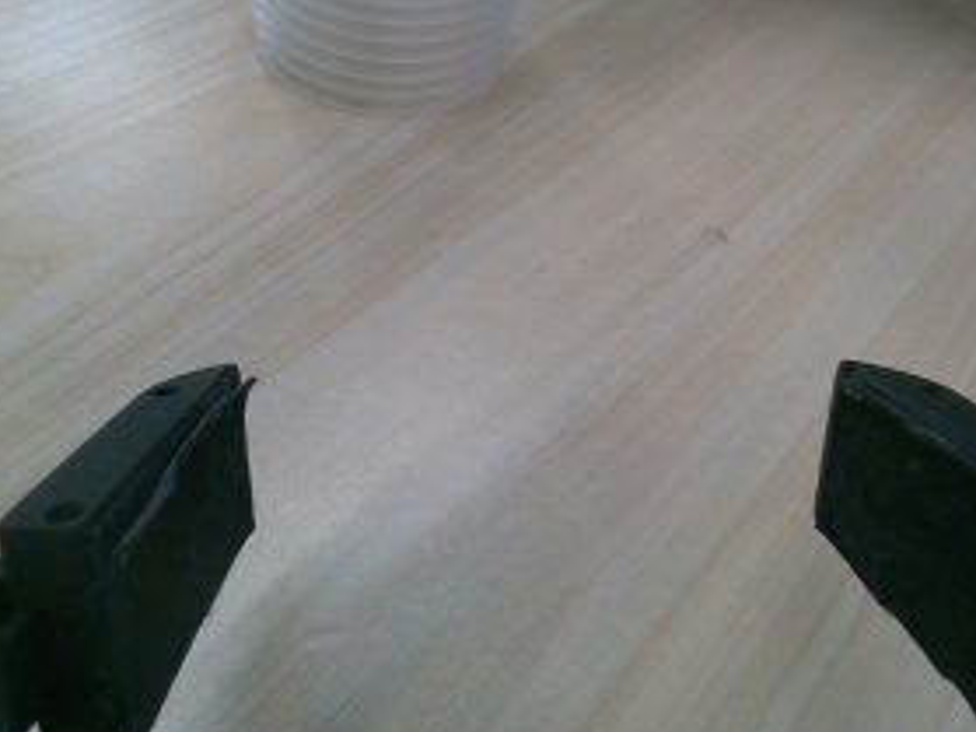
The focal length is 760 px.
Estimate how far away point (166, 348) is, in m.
0.149
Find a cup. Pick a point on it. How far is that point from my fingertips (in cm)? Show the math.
Where the fingertips would meet: at (526, 408), depth ≈ 11.4 cm
Cup: at (383, 12), depth ≈ 17.0 cm
Forward = object depth − fingertip depth = 17.0 − 11.4 = 5.6 cm
Right of the fingertips ≈ -2.7 cm
Down from the fingertips ≈ -8.5 cm
Straight-line distance = √(forward² + right² + down²) = √(5.6² + (-2.7)² + (-8.5)²) = 10.5 cm
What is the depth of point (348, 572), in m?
0.131
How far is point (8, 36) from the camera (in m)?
0.191
